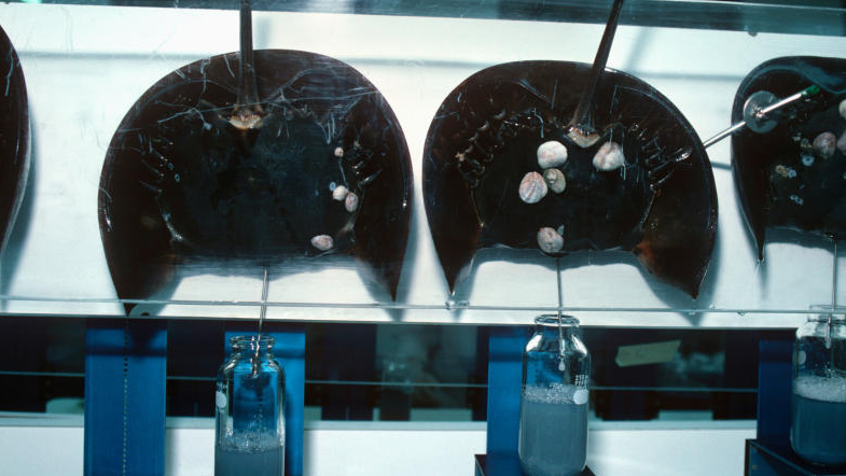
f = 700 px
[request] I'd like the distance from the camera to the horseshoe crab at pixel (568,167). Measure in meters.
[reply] 0.563 m, roughly.
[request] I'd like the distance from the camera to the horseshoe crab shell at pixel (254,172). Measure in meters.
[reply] 0.552 m, roughly.
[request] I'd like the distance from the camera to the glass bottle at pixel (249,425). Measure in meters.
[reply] 0.544 m, roughly.
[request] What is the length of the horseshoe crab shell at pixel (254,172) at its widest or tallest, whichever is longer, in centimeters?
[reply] Somewhere around 24.6 cm.
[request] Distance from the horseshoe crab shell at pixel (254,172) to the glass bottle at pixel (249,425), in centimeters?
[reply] Best guess: 19.8 cm.
